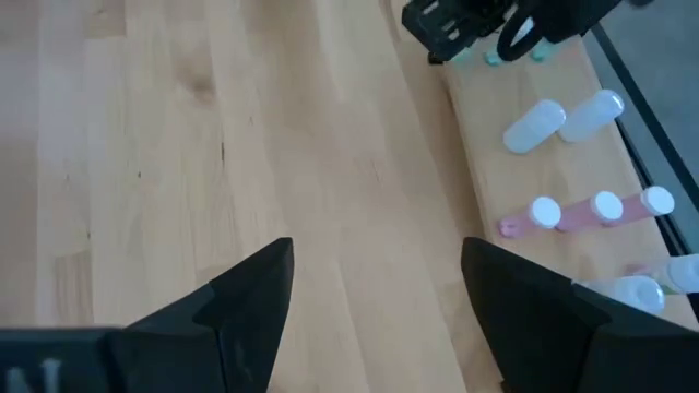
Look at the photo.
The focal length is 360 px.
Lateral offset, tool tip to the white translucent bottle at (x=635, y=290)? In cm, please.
22.6 cm to the right

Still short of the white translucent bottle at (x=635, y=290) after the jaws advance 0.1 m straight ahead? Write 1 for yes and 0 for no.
1

